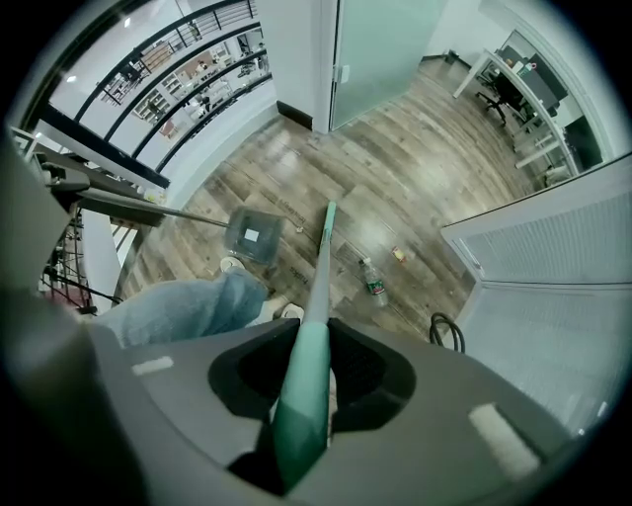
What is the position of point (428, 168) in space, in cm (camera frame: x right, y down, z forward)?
(74.7, -52.5, 80.2)

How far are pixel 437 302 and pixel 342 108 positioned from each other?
127.2 centimetres

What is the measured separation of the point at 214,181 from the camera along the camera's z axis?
0.79 meters

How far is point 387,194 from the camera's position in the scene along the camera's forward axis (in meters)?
0.78

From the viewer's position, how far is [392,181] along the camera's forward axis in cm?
78.6

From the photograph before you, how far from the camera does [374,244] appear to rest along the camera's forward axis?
29.33 inches

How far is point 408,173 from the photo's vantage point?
0.79m

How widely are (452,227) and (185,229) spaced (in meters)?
1.58

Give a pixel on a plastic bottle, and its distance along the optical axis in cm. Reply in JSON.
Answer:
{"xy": [371, 280], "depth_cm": 68.4}

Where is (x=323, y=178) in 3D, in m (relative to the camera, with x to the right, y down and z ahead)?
(0.036, -0.378, 0.785)

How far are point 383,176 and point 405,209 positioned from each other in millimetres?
229

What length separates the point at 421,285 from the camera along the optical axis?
72.1 cm

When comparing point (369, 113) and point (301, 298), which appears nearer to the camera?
point (301, 298)

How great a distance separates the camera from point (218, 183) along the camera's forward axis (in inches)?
30.99

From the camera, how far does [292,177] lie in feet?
2.58

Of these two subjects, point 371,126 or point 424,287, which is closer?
point 424,287

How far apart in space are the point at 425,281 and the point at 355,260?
0.43 metres

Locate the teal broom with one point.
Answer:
(318,287)
